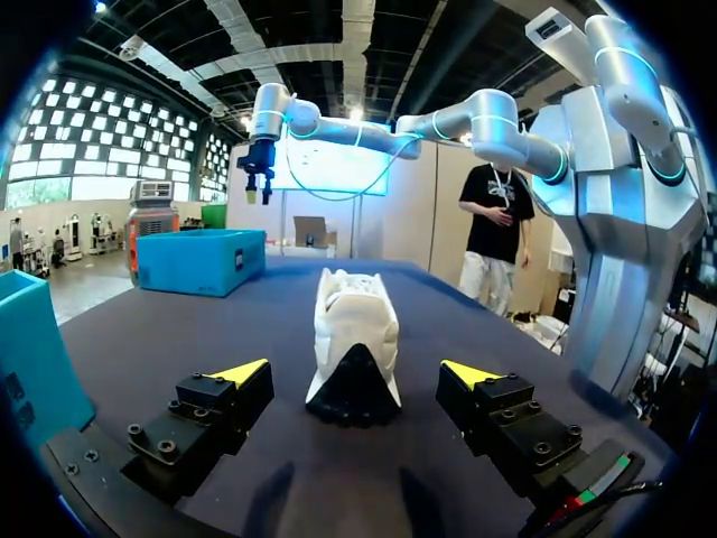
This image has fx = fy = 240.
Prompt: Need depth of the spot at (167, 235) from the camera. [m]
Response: 0.56 metres

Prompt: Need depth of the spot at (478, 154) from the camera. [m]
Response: 0.46 metres

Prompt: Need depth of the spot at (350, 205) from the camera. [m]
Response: 2.16 metres

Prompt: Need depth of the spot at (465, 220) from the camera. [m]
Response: 2.21 metres

